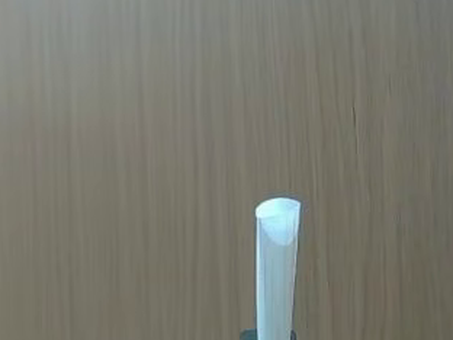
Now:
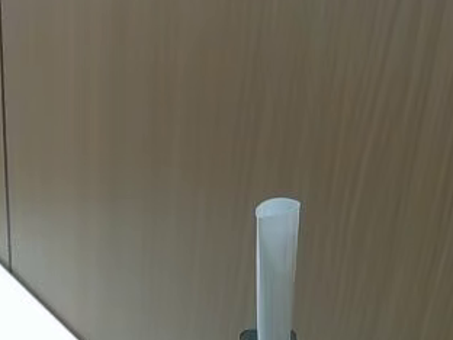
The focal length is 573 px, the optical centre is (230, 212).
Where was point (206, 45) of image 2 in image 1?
[20, 294]
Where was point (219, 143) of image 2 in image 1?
out of view
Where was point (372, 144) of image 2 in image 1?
out of view
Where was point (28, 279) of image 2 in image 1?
out of view
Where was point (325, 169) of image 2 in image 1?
out of view
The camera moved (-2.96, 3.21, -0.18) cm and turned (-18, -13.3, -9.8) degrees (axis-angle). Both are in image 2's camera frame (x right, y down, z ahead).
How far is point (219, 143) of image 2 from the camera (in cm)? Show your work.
Same point in image 1: out of view, so can't triangulate
Estimated depth ~ 41.5 cm
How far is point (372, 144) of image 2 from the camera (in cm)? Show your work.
Same point in image 1: out of view, so can't triangulate
Estimated depth ~ 31.9 cm
